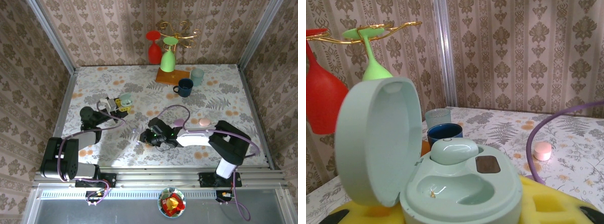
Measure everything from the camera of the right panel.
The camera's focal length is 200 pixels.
Going straight from the spot at pixel <424, 3> to the mint green charging case at <463, 195> covers 853 mm.
Of the spot at pixel <313, 40> and the mint green charging case at <463, 195>, the lower depth value goes to the mint green charging case at <463, 195>.
Measured point to point, the spot at pixel <500, 142> and the spot at pixel <403, 201> are 546 mm apart.
Of the spot at pixel <500, 142> and the spot at pixel <307, 205>, the one with the larger depth is the spot at pixel <500, 142>.
From the camera's viewpoint, the farther of the spot at pixel <411, 62> and the spot at pixel <403, 201> is the spot at pixel <411, 62>.
The distance between the lens and the spot at pixel <424, 3> is 777 mm.
From where the picture was taken, the spot at pixel <437, 121> is about 562 mm away.
